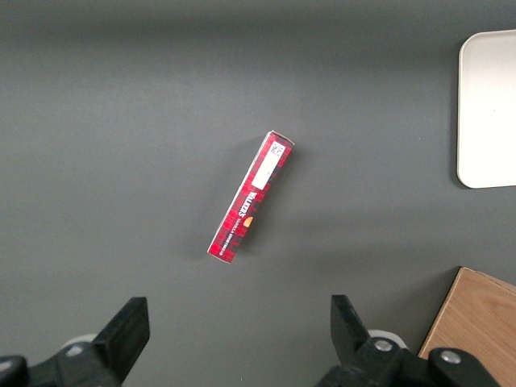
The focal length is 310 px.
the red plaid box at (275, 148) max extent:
22 centimetres.
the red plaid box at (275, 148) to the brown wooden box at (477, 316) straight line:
43 centimetres.
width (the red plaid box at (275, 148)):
4 centimetres.
